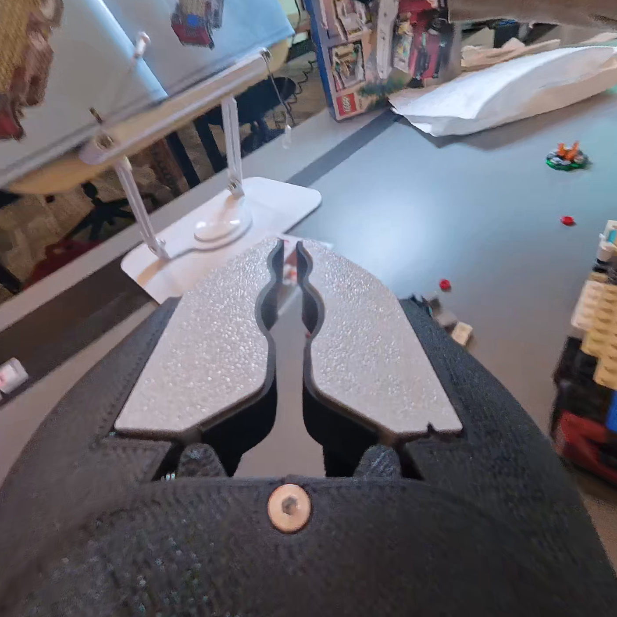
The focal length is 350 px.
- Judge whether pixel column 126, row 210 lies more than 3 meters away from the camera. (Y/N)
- N
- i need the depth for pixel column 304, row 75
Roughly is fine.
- In this image, the depth of pixel column 304, row 75 is roughly 3.35 meters.
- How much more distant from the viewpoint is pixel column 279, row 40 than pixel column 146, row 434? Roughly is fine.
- How much farther pixel column 279, row 40 is than pixel column 146, row 434 from the camera: 0.27 meters.
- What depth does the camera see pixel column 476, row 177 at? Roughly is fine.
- The distance between the lens and pixel column 476, row 177 is 0.37 meters.
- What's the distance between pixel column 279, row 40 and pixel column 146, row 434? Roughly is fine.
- Measured in 3D, the distance from pixel column 279, row 40 to pixel column 146, row 434 is 0.41 meters.
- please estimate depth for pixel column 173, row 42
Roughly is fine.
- Pixel column 173, row 42 has a depth from the camera of 0.26 meters.
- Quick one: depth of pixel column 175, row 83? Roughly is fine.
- From where the picture was taken, pixel column 175, row 83 is about 0.26 meters away.
